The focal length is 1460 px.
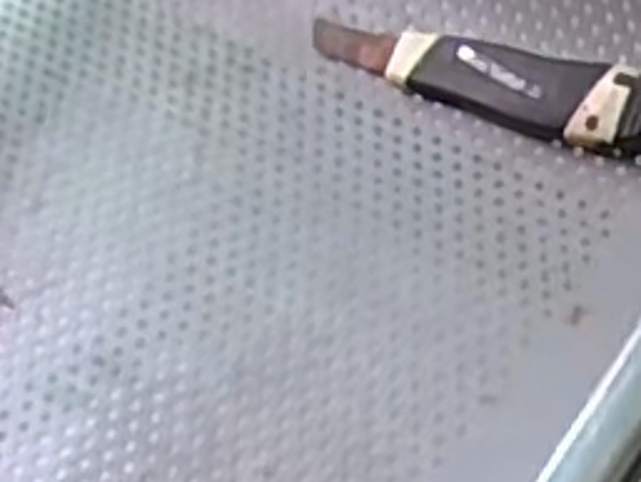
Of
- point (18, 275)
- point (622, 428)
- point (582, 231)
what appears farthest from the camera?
point (18, 275)

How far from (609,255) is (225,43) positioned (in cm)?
24.2

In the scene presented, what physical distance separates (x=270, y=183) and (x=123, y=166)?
0.079 meters

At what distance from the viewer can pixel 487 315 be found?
2.067ft

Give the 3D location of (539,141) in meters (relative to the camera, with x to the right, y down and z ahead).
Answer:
(0.101, -0.046, 0.671)

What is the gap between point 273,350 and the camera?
2.127 feet

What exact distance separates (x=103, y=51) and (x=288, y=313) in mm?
208

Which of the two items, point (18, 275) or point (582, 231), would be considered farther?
point (18, 275)

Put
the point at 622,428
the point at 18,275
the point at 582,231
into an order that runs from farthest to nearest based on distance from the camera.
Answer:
1. the point at 18,275
2. the point at 582,231
3. the point at 622,428

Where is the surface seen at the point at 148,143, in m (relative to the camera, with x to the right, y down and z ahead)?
(-0.082, -0.048, 0.740)

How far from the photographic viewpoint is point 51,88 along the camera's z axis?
0.783 m

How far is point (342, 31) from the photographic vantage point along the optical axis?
73.4cm

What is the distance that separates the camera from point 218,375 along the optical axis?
64.5 centimetres

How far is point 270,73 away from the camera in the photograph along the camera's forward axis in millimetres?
745

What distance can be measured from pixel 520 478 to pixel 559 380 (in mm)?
48

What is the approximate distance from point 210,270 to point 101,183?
0.084m

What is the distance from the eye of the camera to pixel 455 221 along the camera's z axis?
66.8 centimetres

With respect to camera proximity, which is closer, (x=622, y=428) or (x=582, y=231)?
(x=622, y=428)

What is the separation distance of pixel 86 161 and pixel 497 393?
0.842 ft

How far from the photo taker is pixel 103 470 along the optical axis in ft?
2.102

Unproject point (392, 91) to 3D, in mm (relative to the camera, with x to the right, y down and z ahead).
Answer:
(35, -73, 714)

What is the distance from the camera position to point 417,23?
0.730m
